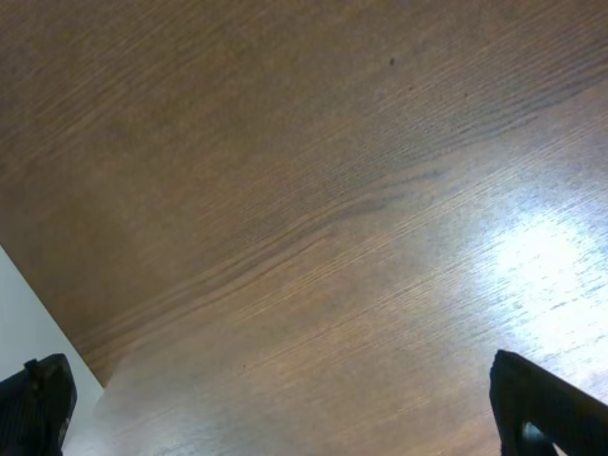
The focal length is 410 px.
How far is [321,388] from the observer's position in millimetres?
374

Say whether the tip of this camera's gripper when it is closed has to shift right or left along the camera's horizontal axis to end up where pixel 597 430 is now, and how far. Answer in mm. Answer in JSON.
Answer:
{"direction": "right", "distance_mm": 54}

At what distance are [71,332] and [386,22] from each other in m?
0.363

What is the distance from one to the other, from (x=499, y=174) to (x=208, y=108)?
0.749 ft

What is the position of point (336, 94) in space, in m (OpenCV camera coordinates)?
(0.023, -0.099, 0.307)

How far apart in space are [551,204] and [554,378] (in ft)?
0.967

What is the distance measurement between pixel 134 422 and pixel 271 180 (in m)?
0.267

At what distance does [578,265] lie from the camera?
34.9 centimetres

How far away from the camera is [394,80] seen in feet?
1.003

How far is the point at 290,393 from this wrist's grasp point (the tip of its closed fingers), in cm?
30.2

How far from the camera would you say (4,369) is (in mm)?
278

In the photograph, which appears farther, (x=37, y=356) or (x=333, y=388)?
(x=333, y=388)

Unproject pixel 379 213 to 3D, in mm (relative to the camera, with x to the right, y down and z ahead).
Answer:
(59, -12, 332)

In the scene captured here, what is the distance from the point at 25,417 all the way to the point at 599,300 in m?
0.412

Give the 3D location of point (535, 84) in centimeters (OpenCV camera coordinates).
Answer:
(16.7, -10.5, 31.0)

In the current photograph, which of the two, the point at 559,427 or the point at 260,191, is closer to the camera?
the point at 559,427

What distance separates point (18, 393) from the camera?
7.2cm

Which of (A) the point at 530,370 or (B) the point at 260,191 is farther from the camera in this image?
(B) the point at 260,191

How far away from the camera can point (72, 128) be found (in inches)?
12.03

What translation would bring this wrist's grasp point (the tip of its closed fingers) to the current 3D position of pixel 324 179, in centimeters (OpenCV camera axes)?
(2.3, -7.2, 22.8)

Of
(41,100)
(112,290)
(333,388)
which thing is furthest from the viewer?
(333,388)

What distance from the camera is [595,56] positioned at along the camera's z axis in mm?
307

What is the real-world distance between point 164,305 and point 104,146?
14.1 centimetres

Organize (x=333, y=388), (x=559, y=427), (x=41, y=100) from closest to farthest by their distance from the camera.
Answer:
(x=559, y=427) < (x=41, y=100) < (x=333, y=388)

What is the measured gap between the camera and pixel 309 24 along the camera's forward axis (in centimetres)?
29.4

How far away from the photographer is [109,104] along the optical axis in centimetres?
30.2

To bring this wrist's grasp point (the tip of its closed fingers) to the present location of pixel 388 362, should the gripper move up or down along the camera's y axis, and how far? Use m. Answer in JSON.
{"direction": "down", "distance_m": 0.084}
